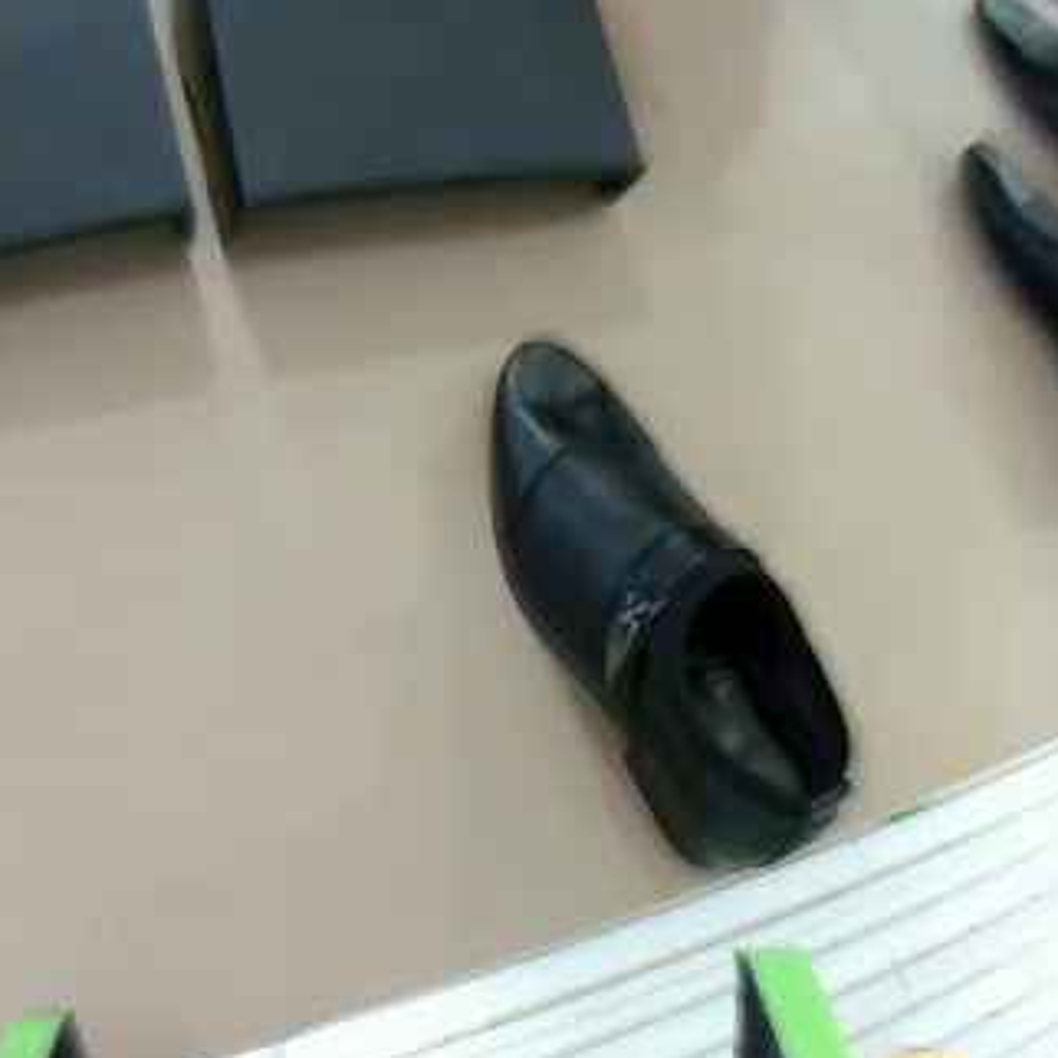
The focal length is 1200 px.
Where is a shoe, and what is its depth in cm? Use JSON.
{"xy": [671, 622], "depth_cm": 49.8}
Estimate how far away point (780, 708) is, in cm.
52.1
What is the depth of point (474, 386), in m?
0.598
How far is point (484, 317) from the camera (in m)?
0.611
